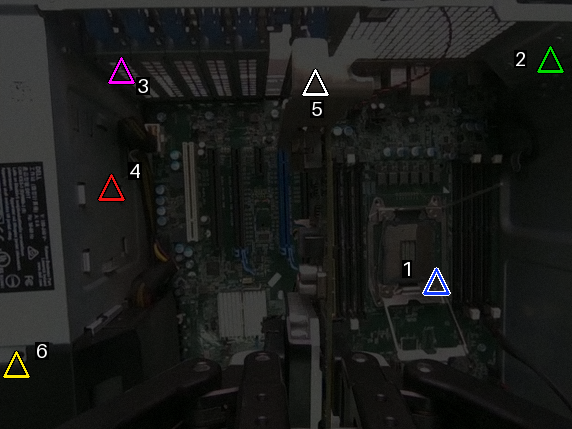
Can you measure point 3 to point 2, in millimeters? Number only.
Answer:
288
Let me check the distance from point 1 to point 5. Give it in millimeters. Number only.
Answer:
295
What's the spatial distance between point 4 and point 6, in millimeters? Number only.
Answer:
118
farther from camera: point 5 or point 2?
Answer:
point 2
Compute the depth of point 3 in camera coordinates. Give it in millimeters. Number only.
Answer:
239
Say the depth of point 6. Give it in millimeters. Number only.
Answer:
180
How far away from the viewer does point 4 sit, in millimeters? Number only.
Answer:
248
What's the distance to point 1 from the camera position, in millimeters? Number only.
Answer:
345
